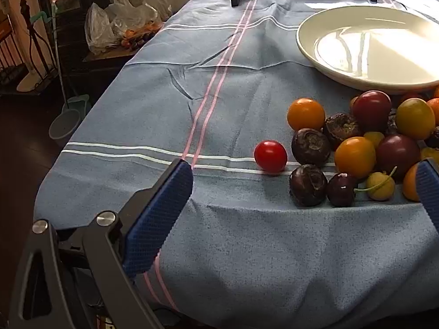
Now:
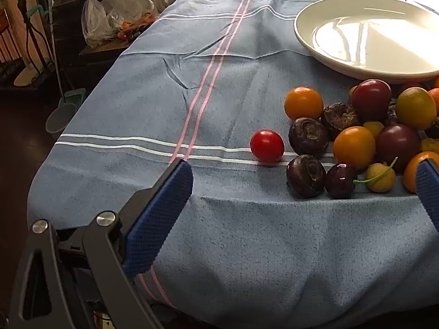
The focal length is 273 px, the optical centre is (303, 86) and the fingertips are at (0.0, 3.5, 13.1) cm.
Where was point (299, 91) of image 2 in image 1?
[301, 102]
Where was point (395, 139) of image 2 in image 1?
[395, 149]
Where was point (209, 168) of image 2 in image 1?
[214, 177]
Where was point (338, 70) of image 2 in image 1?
[339, 81]
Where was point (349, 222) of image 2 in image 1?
[350, 229]
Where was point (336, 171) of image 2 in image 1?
[337, 180]
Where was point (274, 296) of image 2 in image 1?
[277, 300]
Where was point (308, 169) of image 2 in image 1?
[310, 178]
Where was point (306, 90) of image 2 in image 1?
[308, 101]
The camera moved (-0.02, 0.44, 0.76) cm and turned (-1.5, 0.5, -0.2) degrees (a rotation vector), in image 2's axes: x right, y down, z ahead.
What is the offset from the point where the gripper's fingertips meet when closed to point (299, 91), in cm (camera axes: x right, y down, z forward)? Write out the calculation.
Match in image 1: (301, 102)
Lens distortion: small
With the camera's turn undone = (301, 102) rotated by (1.5, -0.5, 0.2) degrees = (299, 95)
Shift in y = 95 - 91 = 4 px, too small to triangulate
Depth by eye ≈ 27.3 cm
Right of the camera = (x - centre x) * depth / focal length = (299 - 303) * 27.3 / 273 = -0.4 cm
Down from the camera = (y - centre y) * depth / focal length = (91 - 86) * 27.3 / 273 = 0.5 cm
From the fingertips = (right, down, depth) - fingertips = (-0.4, 0.5, 27.3) - (0.0, 3.5, 13.1) = (-0.4, -3.0, 14.2) cm
Between the fingers? no
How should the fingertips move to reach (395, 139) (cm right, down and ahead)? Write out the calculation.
Match in image 1: (395, 149)
Lens distortion: small
With the camera's turn undone = (395, 149) rotated by (1.5, -0.5, 0.2) degrees = (392, 142)
Shift in x = 392 - 395 = -3 px, too small to triangulate
Depth by eye ≈ 22.0 cm
Right of the camera ≈ 7.8 cm
Down from the camera ≈ 4.5 cm
From the fingertips = (right, down, depth) - fingertips = (7.8, 4.5, 22.0) - (0.0, 3.5, 13.1) = (7.8, 1.0, 8.9) cm
Between the fingers? no
